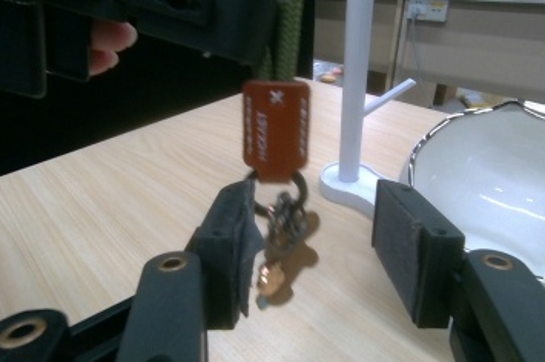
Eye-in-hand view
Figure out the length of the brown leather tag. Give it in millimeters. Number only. 36
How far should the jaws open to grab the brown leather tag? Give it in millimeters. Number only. 23
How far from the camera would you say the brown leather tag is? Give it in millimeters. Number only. 117
